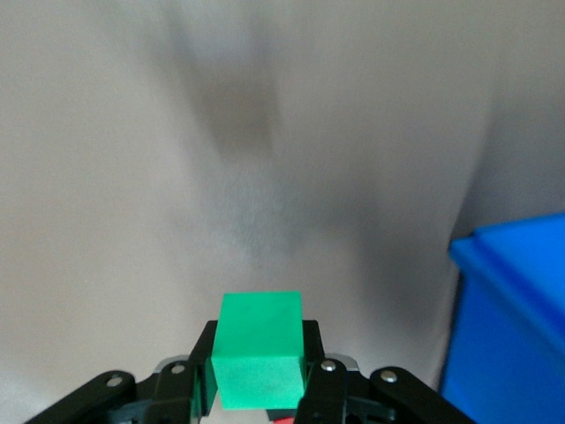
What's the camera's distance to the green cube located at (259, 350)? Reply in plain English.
Approximately 0.129 metres.
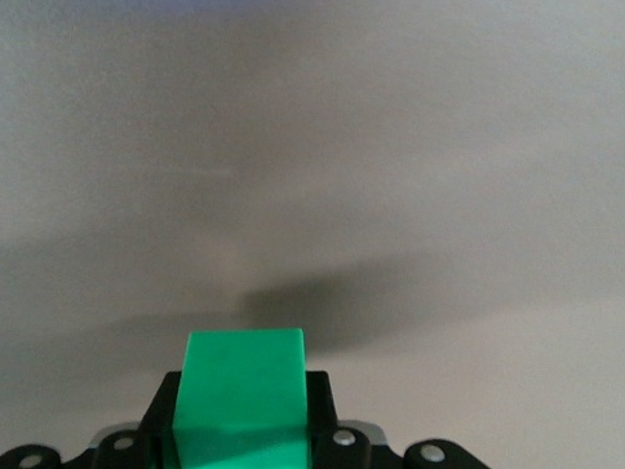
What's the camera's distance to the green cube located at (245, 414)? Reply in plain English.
Approximately 0.131 metres.
